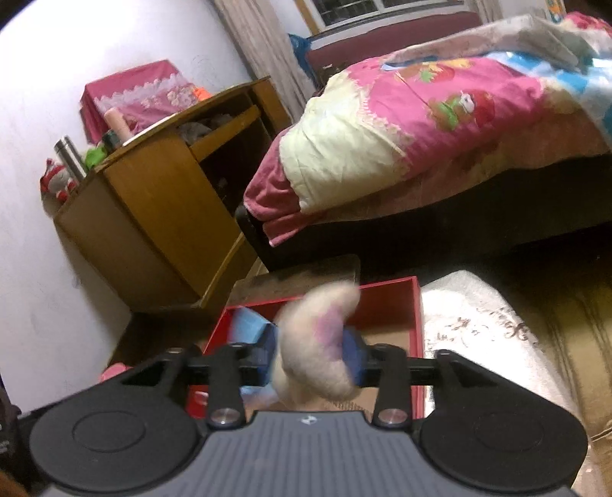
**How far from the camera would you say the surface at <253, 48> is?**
2043 mm

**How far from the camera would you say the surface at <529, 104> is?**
268 mm

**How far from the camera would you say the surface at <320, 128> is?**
430 mm

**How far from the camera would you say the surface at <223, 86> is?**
1928 mm

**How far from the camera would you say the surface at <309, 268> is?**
527 mm

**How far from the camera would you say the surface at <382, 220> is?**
457 mm

